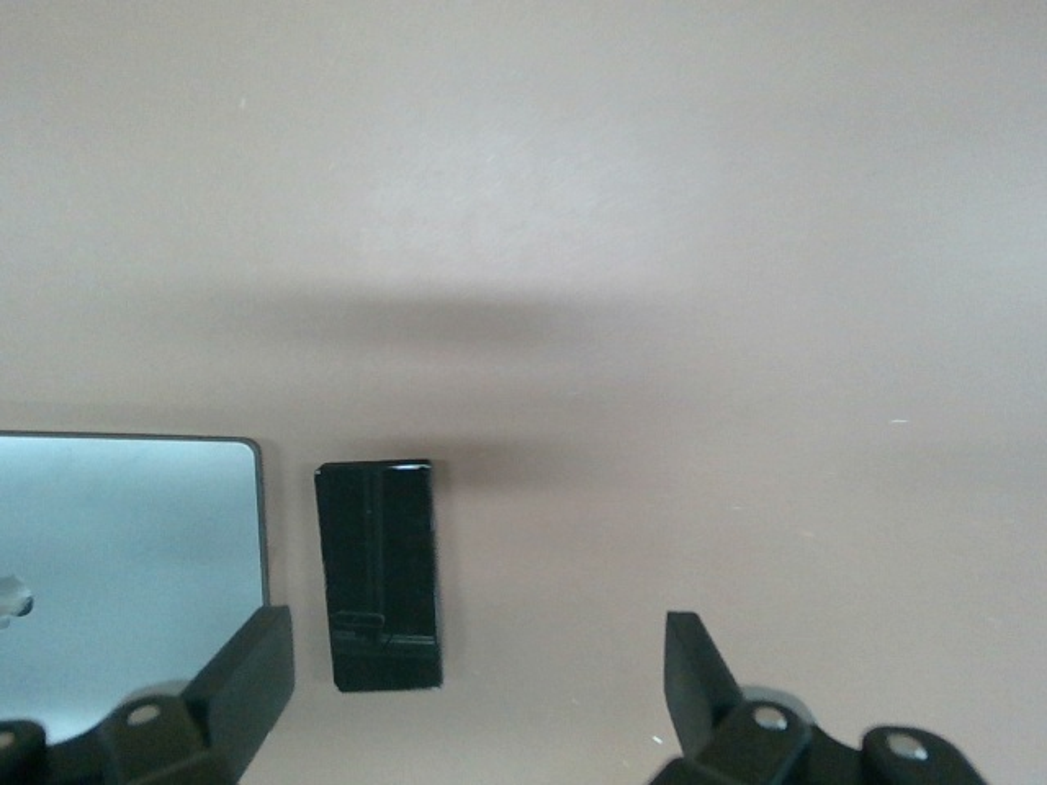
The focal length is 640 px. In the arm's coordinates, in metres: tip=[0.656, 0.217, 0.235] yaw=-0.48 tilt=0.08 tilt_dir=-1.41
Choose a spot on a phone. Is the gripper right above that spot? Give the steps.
Phone: pixel (381, 574)
Going straight down, the gripper lands at: (487, 420)
Offset right in the picture ≈ -0.070 m
Offset up in the picture ≈ -0.100 m
Picture right, in the arm's axes = (cos(yaw), sin(yaw)) = (cos(-0.48), sin(-0.48)) = (0.887, -0.462)
Picture up, in the arm's axes = (-sin(yaw), cos(yaw)) = (0.462, 0.887)
Move = offset right × picture right + offset up × picture up = -0.070 × (0.887, -0.462) + (-0.100) × (0.462, 0.887) = (-0.108, -0.056) m
New position = tip + move = (0.656, 0.217) + (-0.108, -0.056) = (0.548, 0.161) m
Length of the move = √((-0.108)² + (-0.056)²) = 0.122 m
Lined up (within 0.02 m)? 0.122 ≥ 0.02, so no
